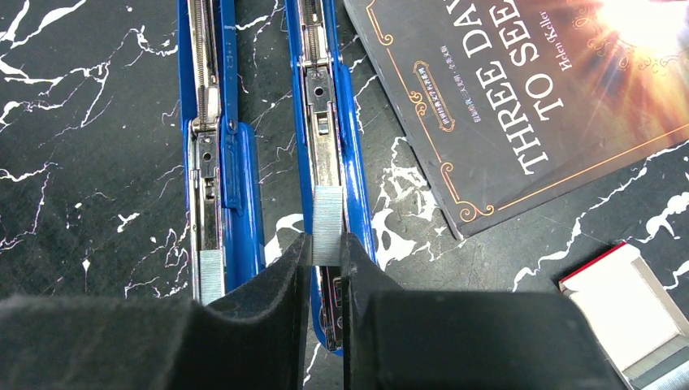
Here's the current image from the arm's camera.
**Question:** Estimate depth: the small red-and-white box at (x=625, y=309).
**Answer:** 174 millimeters

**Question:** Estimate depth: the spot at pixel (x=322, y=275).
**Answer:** 150 millimeters

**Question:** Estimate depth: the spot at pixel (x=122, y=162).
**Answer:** 201 millimeters

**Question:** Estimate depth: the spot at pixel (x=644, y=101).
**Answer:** 172 millimeters

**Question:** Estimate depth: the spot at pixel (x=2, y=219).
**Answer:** 205 millimeters

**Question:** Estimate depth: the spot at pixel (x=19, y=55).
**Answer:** 209 millimeters

